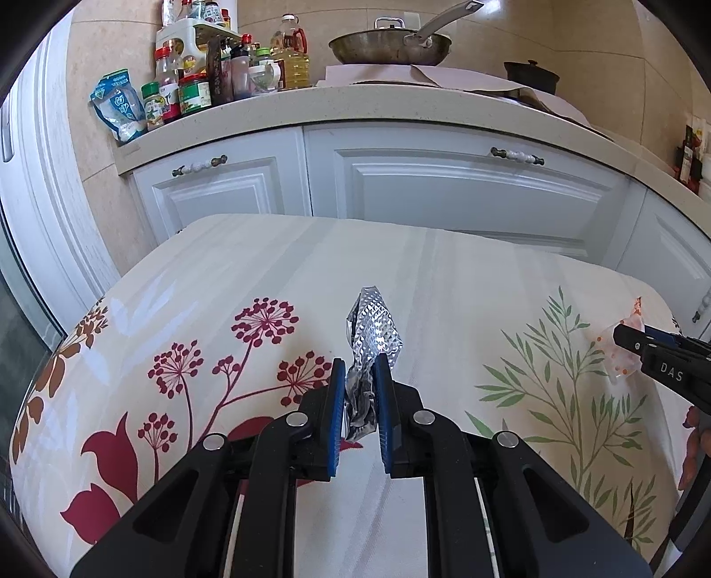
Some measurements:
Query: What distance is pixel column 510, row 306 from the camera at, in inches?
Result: 8.4 inches
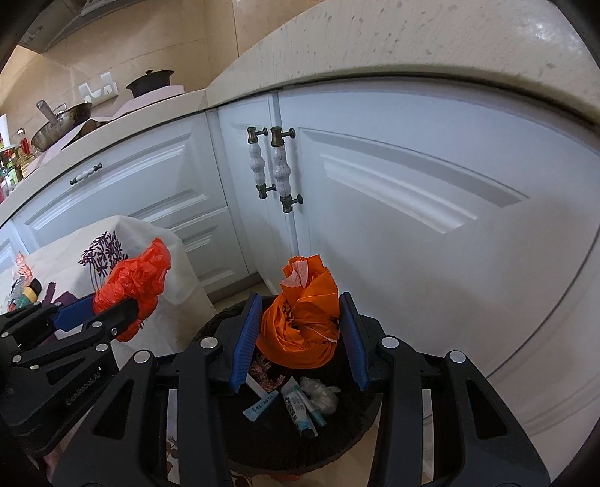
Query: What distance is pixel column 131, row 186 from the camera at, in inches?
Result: 20.5 inches
